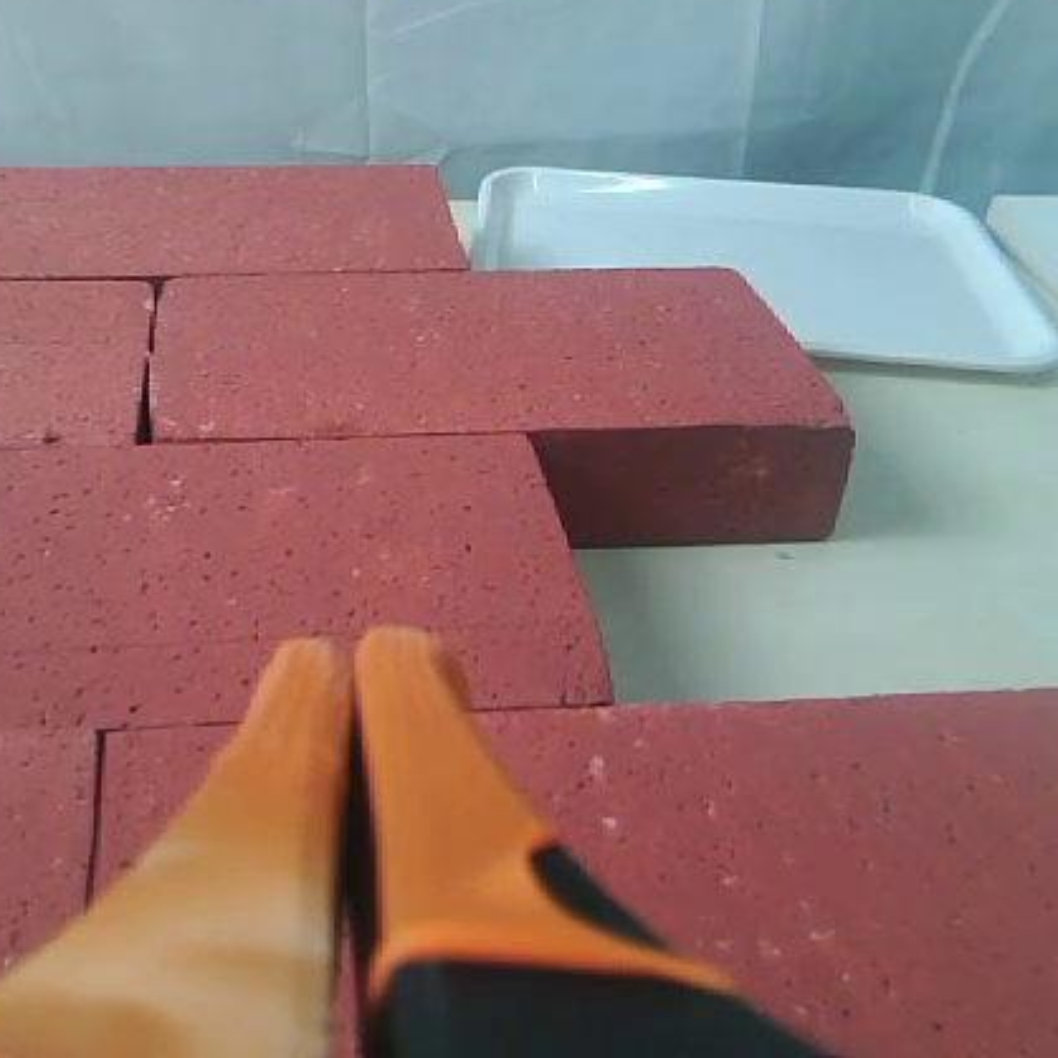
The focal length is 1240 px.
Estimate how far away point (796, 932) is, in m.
0.25
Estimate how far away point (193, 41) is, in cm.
69.4
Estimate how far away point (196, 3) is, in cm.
68.3
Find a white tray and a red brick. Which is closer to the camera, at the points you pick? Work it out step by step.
White tray: at (879, 274), depth ~ 63.6 cm
Red brick: at (682, 423), depth ~ 41.1 cm
Depths: 41.1 < 63.6
Closer to the camera: red brick
